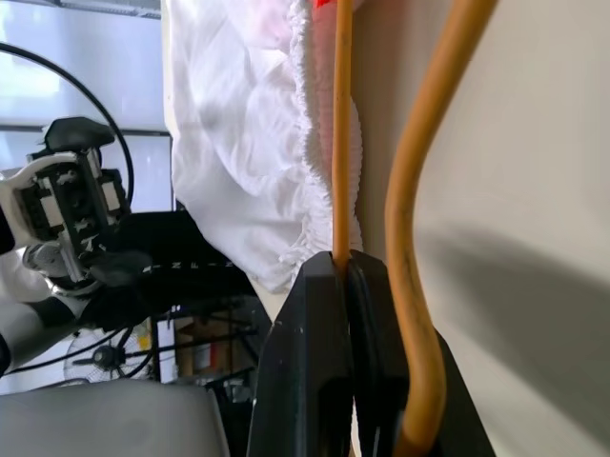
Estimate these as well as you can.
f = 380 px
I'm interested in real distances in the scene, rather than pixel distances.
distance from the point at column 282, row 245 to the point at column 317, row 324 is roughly 14.2 centimeters
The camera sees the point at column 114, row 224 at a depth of 28.9 centimeters.
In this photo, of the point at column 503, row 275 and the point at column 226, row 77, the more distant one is the point at column 226, row 77.
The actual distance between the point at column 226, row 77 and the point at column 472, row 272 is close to 18.4 centimeters.
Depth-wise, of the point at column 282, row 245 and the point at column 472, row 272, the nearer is the point at column 472, row 272.
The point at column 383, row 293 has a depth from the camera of 6.8 centimeters.
